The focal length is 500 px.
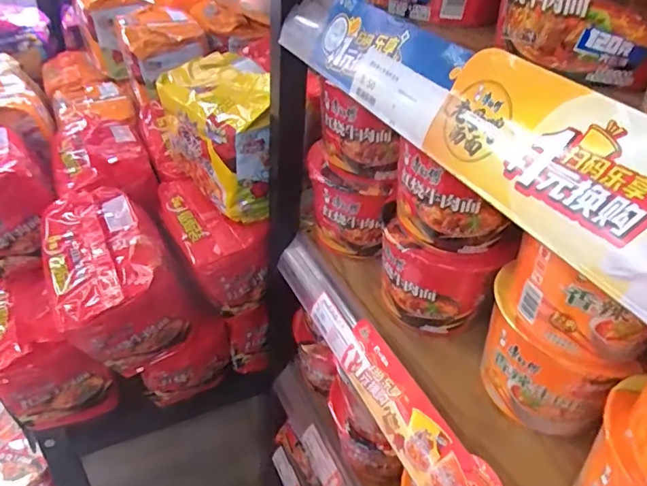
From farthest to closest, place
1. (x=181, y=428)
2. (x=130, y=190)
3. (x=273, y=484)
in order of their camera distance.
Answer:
(x=273, y=484)
(x=181, y=428)
(x=130, y=190)

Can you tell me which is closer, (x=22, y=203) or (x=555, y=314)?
(x=555, y=314)

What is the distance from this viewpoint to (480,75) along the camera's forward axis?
0.279 meters

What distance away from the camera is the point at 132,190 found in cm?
70.6

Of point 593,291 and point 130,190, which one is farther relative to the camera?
point 130,190

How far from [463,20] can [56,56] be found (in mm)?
993

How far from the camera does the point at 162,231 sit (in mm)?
713

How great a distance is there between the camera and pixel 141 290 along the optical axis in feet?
1.855

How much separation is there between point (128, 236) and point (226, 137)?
0.580 feet

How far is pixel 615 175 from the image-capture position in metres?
0.218

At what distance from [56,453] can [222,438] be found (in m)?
0.272

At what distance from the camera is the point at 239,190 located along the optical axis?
24.32 inches

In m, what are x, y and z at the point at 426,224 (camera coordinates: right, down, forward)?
(0.090, -0.016, 0.440)

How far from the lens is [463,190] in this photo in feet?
1.313

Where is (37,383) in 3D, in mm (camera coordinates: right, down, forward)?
(-360, 176, 631)

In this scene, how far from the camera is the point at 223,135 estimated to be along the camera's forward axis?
0.586 m

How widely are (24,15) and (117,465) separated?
1.001 meters

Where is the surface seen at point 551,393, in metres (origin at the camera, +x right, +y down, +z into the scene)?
(0.179, 0.118, 0.393)

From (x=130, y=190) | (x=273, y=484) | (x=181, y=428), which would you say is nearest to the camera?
(x=130, y=190)

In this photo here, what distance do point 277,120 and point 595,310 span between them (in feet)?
1.225

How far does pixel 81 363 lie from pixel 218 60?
1.457 ft

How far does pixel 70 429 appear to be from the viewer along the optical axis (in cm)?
72.3
